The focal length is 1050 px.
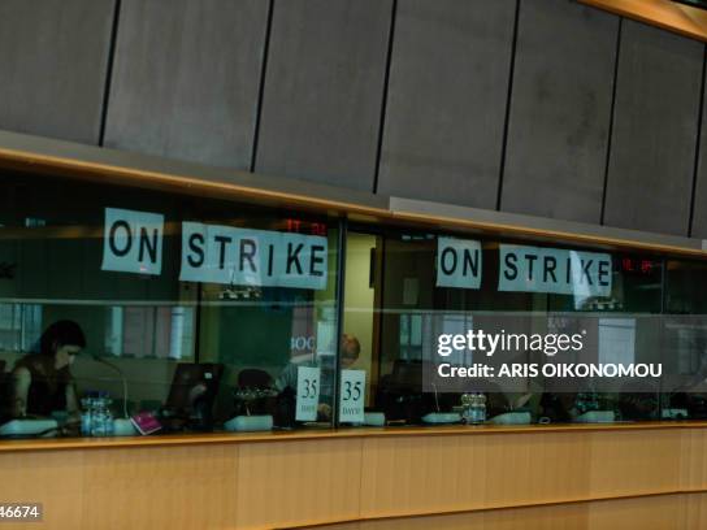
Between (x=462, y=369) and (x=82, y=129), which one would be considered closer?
(x=82, y=129)

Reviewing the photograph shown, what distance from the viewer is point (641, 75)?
10.1 metres

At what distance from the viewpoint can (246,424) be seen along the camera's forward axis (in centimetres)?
787

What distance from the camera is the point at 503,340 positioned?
9.61m

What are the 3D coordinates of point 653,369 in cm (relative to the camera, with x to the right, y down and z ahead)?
(307, 107, 1071)

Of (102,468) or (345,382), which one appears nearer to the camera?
(102,468)

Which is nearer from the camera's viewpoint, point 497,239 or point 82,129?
point 82,129

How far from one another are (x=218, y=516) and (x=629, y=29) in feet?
19.5

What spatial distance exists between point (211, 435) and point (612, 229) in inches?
180

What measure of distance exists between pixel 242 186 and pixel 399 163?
5.42 feet

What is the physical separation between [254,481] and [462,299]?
2.68 m

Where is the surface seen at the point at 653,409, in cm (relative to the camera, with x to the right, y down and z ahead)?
(306, 148, 1070)

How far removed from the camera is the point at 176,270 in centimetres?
745

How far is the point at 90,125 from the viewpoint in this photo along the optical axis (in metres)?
6.71

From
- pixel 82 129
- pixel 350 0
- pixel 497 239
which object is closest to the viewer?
pixel 82 129

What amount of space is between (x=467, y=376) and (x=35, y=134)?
14.8ft

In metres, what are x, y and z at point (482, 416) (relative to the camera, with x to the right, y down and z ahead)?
(1.16, 1.36, 9.39)

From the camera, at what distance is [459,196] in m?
8.97

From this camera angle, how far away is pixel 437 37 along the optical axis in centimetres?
862

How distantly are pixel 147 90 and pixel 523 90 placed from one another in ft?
12.1

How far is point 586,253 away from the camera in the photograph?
1016cm

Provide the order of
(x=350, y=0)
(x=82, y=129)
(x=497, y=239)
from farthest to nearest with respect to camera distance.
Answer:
(x=497, y=239) → (x=350, y=0) → (x=82, y=129)

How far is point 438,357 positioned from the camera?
29.8ft
